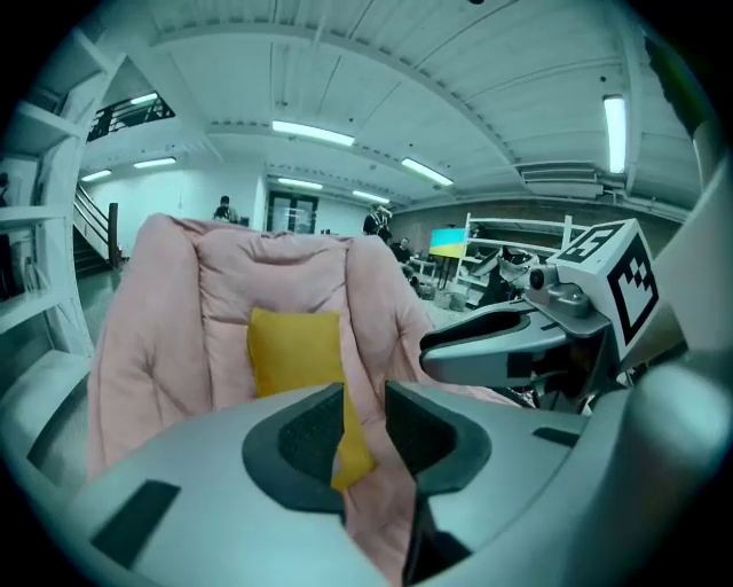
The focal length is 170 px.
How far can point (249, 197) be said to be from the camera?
10.943 ft

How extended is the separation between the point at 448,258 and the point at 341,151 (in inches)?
145.53

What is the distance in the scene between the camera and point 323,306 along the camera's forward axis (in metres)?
0.435

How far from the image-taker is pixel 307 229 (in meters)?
5.438

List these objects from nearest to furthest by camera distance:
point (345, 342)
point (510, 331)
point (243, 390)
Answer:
point (510, 331) → point (243, 390) → point (345, 342)

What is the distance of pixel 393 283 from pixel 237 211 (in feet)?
15.228

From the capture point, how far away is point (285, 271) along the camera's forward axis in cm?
37.3

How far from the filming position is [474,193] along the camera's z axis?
372.4cm

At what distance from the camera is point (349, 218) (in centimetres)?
553.8

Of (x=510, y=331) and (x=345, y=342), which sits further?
(x=345, y=342)

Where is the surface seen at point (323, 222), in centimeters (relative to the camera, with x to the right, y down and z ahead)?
(-143.1, -238.8, 533.4)

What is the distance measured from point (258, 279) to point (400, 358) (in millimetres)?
364

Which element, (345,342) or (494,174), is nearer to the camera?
(345,342)

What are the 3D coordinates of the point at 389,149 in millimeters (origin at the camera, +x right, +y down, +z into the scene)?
(455, -2961, 2887)

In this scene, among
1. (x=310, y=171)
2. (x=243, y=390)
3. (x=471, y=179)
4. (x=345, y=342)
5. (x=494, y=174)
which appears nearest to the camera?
(x=243, y=390)

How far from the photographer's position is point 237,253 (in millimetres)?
310

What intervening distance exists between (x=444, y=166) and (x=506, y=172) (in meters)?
1.308

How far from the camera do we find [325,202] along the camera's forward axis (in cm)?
522.0

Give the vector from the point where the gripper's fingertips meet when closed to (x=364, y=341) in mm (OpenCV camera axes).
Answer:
(-15, 62, 328)

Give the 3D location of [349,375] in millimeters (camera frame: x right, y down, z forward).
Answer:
(-43, 197, 408)

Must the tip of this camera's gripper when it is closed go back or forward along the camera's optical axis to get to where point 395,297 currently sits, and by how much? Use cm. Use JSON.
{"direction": "forward", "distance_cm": 32.9}

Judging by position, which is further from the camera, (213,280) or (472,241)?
(472,241)

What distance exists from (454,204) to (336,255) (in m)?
5.255

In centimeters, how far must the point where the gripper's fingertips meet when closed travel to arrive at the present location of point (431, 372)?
3.8

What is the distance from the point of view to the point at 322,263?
43.2 cm

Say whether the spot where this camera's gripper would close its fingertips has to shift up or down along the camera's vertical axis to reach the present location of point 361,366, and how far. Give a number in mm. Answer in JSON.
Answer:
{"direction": "down", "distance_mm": 130}

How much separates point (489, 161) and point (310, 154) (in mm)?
3789
